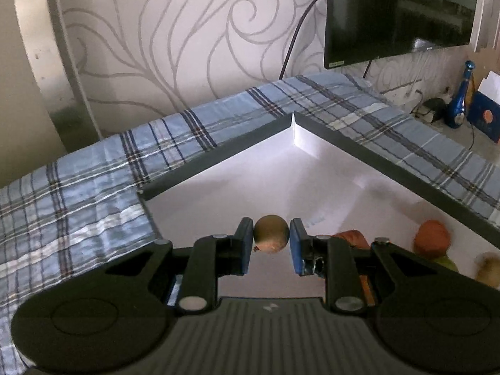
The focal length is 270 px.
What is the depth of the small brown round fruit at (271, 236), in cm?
14.2
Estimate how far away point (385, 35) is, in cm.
54.9
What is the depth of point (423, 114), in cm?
100.0
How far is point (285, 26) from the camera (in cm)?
49.7
